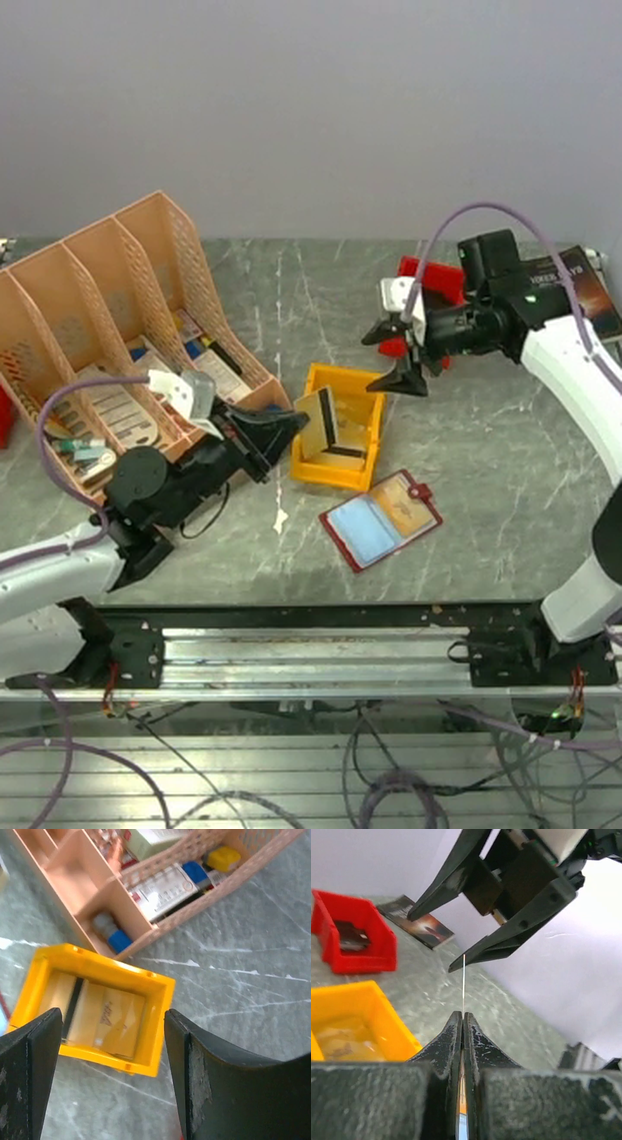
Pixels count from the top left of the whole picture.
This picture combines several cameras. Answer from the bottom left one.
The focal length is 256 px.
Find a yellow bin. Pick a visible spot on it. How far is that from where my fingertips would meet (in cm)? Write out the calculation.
Where the fingertips would meet: at (117, 1011), depth ≈ 14.9 cm
Yellow bin: at (105, 1057), depth ≈ 27.8 cm
Forward = object depth - fingertip depth = 27.8 - 14.9 = 12.9 cm
Right of the fingertips ≈ -1.5 cm
Down from the fingertips ≈ 6.5 cm
Total distance = √(forward² + right² + down²) = √(12.9² + (-1.5)² + 6.5²) = 14.5 cm
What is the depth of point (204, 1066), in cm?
7.9
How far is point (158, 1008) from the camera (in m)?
0.316
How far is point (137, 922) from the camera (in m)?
0.334
